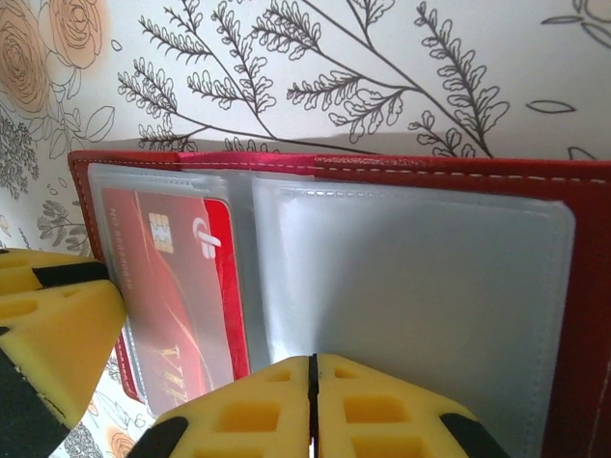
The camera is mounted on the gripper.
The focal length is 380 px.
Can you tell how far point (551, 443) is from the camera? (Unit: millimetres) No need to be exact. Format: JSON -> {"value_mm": 70}
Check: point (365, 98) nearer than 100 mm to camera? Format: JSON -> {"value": true}
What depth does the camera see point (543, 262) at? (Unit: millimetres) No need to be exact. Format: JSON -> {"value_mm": 61}
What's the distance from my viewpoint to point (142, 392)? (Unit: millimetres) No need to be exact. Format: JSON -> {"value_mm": 144}
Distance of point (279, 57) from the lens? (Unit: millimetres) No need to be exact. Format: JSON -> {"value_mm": 83}
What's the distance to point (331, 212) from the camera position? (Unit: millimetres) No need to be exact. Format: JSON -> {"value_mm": 79}
